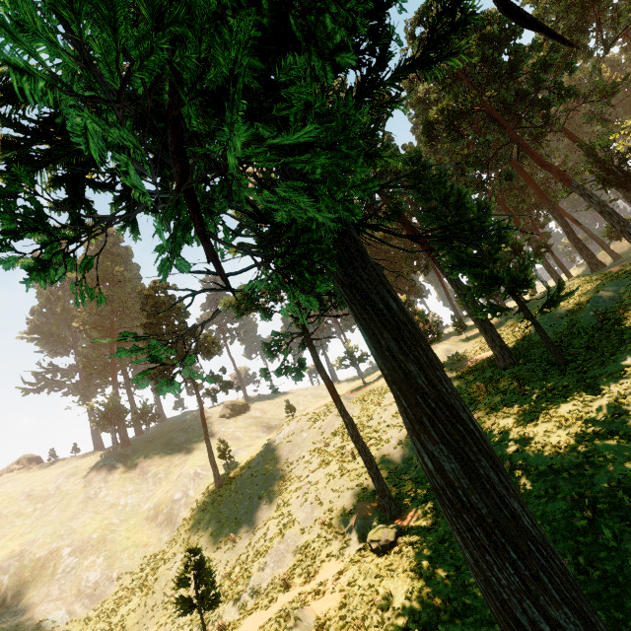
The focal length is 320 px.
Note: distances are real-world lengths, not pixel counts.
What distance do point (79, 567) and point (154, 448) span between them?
2130 centimetres

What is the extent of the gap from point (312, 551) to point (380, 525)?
17.4ft

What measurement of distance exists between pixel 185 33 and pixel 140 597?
1322 inches

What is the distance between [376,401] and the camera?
3212cm

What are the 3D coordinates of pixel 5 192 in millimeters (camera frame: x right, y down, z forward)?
(-2950, -1168, 3002)

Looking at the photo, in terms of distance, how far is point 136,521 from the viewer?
34.5 metres

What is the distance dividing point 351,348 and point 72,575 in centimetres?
3949

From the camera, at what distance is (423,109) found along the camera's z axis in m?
41.9

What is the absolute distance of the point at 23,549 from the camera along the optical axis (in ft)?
106

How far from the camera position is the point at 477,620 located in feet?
30.1

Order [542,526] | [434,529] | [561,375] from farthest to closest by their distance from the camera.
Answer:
1. [561,375]
2. [434,529]
3. [542,526]

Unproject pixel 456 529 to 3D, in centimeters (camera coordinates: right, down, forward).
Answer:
(307, 465, 684)

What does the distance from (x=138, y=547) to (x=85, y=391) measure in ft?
172

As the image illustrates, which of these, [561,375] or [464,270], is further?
[464,270]

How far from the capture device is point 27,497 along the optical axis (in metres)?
44.2

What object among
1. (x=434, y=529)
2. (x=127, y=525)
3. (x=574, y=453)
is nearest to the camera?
(x=574, y=453)

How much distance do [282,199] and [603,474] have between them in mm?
14613

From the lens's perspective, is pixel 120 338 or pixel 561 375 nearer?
pixel 120 338

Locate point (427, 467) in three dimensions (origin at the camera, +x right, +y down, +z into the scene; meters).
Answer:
(2.57, 3.50, 7.25)

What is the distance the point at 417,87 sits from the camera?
4209cm

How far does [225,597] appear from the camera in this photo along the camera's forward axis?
59.0ft

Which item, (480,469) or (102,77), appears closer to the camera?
(102,77)

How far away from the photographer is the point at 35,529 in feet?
117
